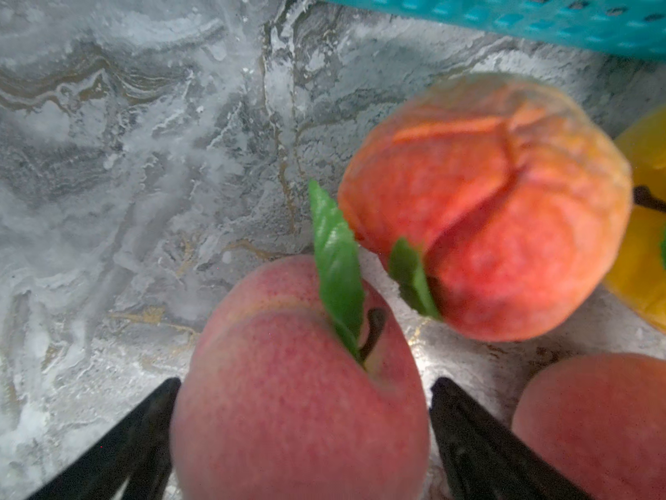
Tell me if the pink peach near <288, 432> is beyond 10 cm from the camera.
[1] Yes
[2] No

[2] No

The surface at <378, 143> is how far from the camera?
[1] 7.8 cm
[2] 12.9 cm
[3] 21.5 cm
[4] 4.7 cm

[1] 7.8 cm

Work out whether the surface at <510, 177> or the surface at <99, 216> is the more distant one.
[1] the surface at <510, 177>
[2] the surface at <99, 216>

[2] the surface at <99, 216>

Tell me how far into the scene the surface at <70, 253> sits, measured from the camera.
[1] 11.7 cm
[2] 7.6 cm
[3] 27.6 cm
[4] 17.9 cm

[1] 11.7 cm

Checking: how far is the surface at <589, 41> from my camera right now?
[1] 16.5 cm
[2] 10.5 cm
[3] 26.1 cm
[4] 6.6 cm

[2] 10.5 cm

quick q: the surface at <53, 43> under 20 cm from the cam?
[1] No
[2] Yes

[2] Yes

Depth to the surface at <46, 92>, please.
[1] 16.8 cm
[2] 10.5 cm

[2] 10.5 cm

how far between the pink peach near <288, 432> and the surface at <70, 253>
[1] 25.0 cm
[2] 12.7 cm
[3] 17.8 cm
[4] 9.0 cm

[2] 12.7 cm

